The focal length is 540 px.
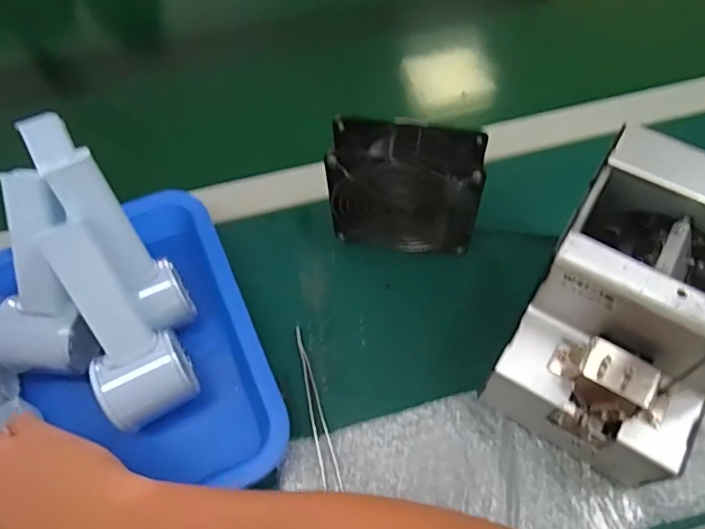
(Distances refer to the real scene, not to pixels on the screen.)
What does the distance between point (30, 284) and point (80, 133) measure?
62.7 centimetres

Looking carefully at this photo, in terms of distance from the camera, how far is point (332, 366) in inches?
17.09

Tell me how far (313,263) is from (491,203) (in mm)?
174

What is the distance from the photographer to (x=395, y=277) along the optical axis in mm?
473

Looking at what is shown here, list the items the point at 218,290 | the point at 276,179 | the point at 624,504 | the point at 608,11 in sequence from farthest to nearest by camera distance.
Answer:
the point at 608,11 → the point at 276,179 → the point at 218,290 → the point at 624,504

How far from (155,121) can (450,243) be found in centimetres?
74.4

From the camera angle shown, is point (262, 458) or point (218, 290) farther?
point (218, 290)

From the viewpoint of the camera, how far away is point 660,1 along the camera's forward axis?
0.79 meters

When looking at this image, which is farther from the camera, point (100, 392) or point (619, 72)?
point (619, 72)

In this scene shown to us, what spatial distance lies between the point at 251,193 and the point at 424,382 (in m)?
0.25

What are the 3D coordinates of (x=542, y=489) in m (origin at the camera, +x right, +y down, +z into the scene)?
(0.136, 0.161, 0.379)

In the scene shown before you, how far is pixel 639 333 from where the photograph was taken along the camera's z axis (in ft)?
1.11

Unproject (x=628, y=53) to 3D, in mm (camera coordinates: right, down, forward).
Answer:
(442, -338, 840)

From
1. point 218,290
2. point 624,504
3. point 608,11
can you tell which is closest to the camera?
point 624,504

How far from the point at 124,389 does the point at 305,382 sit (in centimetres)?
12.6

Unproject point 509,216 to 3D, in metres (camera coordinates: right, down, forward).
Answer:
(0.144, -0.044, 0.487)

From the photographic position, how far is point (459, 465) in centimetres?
38.7

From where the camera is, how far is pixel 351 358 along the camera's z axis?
43.9cm

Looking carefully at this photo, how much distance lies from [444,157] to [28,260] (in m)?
0.30

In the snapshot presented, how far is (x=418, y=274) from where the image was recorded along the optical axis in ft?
1.55

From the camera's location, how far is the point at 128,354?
395 millimetres

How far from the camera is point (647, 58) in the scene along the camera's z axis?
0.83m
